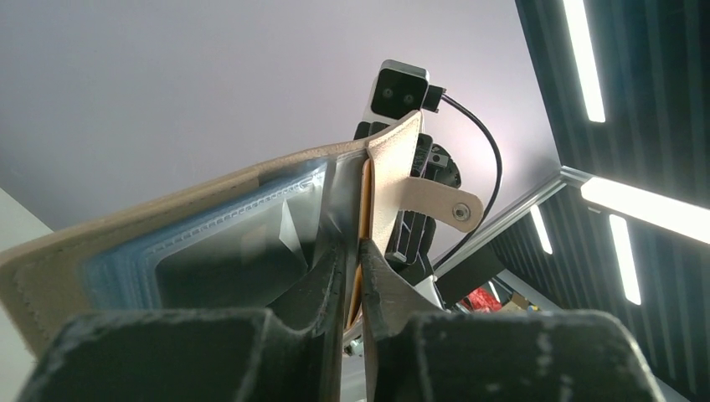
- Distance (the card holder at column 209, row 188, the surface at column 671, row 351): 4308 mm
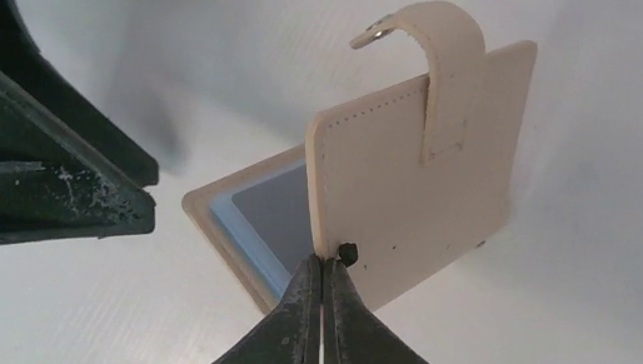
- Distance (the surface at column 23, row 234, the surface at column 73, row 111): 106 mm
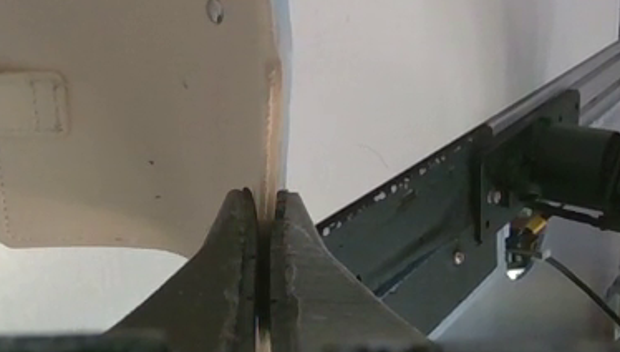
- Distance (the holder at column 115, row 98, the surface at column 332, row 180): 205 mm
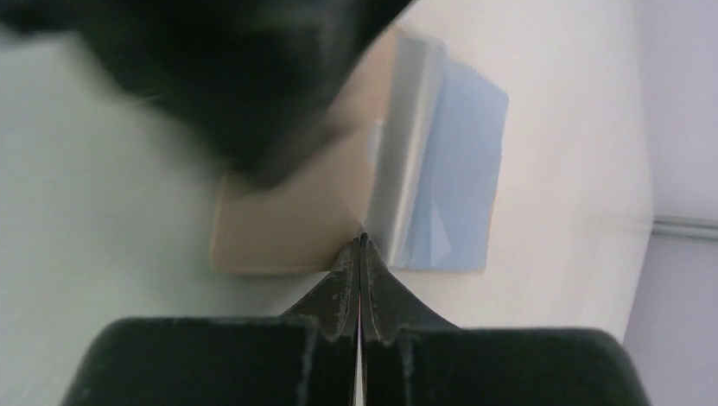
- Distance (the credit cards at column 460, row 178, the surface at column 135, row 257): 156 mm
